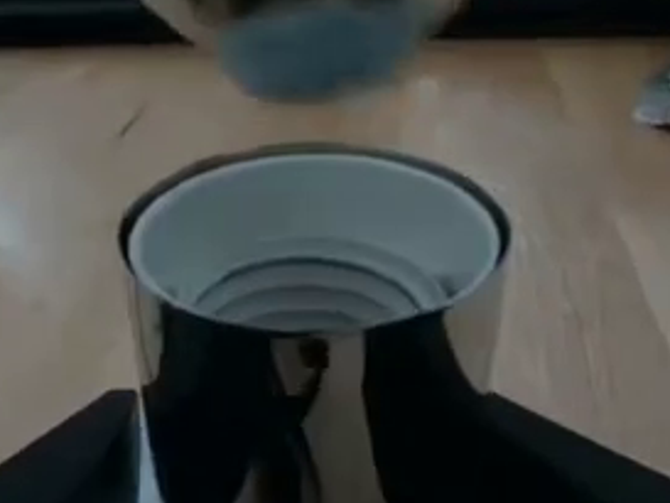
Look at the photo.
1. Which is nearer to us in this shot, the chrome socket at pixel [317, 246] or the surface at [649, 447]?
chrome socket at pixel [317, 246]
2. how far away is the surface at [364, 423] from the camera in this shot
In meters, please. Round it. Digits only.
0.08
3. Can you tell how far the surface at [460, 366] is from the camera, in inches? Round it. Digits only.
3
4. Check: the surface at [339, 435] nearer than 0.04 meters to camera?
No.
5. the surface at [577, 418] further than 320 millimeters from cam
No.
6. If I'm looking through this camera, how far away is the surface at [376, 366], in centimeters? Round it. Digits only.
8
